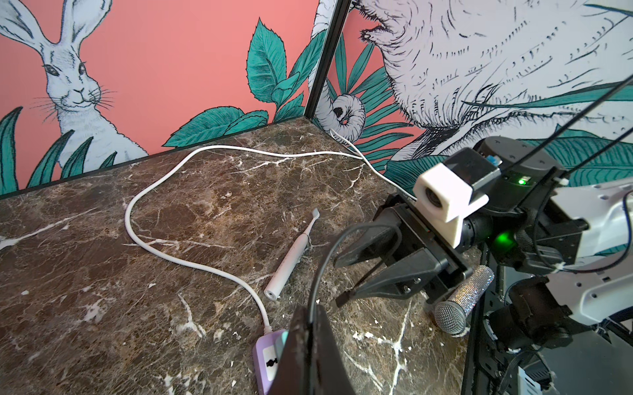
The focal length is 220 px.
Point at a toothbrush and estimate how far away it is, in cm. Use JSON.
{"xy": [278, 281], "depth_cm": 37.0}
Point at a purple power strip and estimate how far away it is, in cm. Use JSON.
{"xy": [264, 354], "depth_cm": 28.9}
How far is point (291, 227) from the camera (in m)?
0.48
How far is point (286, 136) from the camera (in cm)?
72.3
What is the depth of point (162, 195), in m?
0.44
